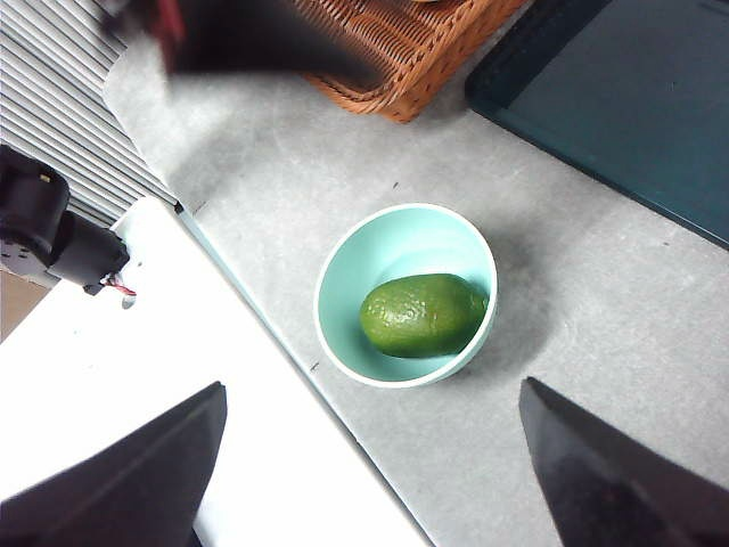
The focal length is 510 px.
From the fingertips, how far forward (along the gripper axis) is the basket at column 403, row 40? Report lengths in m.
0.40 metres

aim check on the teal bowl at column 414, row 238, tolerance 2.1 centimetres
no

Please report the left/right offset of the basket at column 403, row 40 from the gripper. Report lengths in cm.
3 centimetres to the right

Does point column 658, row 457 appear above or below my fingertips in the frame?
below

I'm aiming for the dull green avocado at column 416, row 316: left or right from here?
right

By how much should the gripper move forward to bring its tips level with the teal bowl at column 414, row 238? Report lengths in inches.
10 inches

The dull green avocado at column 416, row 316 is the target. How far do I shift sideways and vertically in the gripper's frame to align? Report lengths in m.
0.03 metres to the right / 0.07 metres down

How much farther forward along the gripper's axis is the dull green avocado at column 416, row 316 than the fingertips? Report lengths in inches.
7 inches

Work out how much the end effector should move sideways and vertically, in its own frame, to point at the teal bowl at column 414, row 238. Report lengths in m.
0.03 metres to the right / 0.04 metres down

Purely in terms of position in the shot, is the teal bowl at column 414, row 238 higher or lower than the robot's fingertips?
higher

